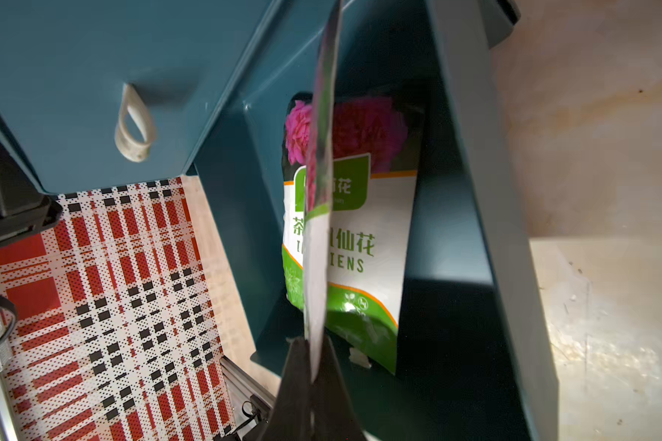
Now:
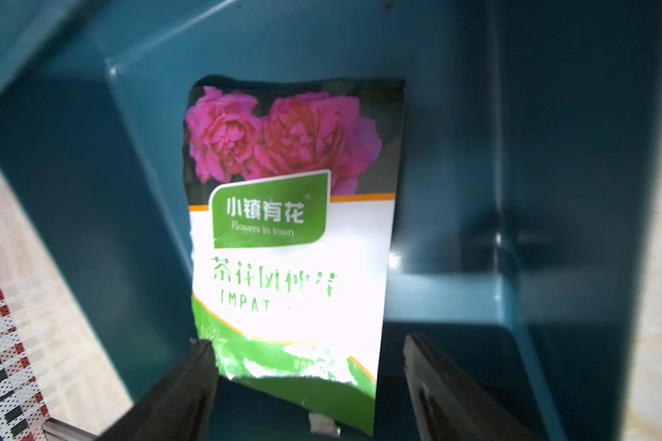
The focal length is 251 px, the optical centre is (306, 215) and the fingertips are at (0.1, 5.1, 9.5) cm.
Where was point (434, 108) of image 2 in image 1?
[447, 102]
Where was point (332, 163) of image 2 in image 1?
[372, 148]
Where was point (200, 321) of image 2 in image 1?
[286, 263]
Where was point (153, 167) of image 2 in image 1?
[265, 165]
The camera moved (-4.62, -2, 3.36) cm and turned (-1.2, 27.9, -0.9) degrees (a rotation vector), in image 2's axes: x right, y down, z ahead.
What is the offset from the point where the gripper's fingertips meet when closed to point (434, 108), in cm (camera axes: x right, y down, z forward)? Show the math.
Match in image 1: (447, 102)
Lens distortion: small
Corrected for the turn = (447, 102) rotated by (1.2, -27.9, 0.9) degrees = (314, 112)
Disparity in x = 314 - 434 = -120 px
Pixels from centre = 314 - 306 = 8 px
Depth = (focal length * move right - pixels from centre * move ahead) / disparity = (251 * (-4.62) - 8 * 3.36) / (-120) = (-1159.62 - 26.88) / (-120) = -1186.5 / (-120) = 9.9 cm
Right of the camera: about 5.0 cm
Down from the camera: about -4.0 cm
Offset = (right, down, depth) - fingertips = (5.0, -4.0, 9.9) - (0.1, 5.1, 9.5) = (4.9, -9.1, 0.4) cm
If I closed now, would that point be between the fingertips? no
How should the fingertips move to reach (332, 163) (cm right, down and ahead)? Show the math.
Match in image 1: (372, 148)
Lens distortion: small
Corrected for the turn = (372, 148) rotated by (1.2, -27.9, 0.9) degrees = (248, 143)
Disparity in x = 248 - 332 = -84 px
Pixels from centre = 248 - 306 = -58 px
Depth = (focal length * move right - pixels from centre * move ahead) / disparity = (251 * (-4.62) - (-58) * 3.36) / (-84) = (-1159.62 - (-194.88)) / (-84) = -964.74 / (-84) = 11.5 cm
Right of the camera: about 1.2 cm
Down from the camera: about -2.2 cm
Offset = (right, down, depth) - fingertips = (1.2, -2.2, 11.5) - (0.1, 5.1, 9.5) = (1.1, -7.3, 2.0) cm
If I closed now, would that point be between the fingertips? no
